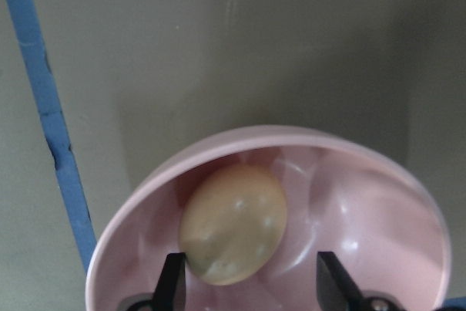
Horizontally in the photo, is the path from the pink bowl seen at x=357, y=207 to the egg seen at x=233, y=217 to the right or to the left?
=> Left
The gripper should line up with the egg seen at x=233, y=217. Does that mean moving down or up in the image?
=> Up
